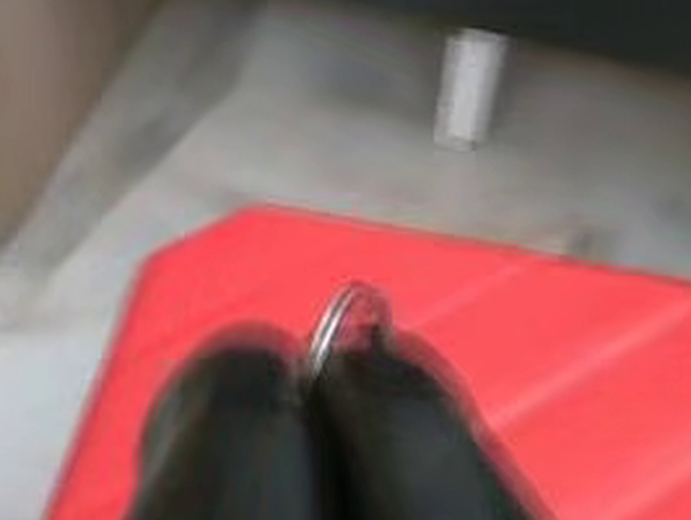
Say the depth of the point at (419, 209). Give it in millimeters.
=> I'd say 985 mm.
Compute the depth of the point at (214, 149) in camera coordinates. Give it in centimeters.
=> 103 cm.
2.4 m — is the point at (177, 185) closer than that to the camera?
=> Yes.
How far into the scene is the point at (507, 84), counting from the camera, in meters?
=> Depth: 1.09 m.
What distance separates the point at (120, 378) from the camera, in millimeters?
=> That's 374 mm.
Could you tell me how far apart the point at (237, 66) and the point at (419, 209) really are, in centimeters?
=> That's roughly 26 cm.
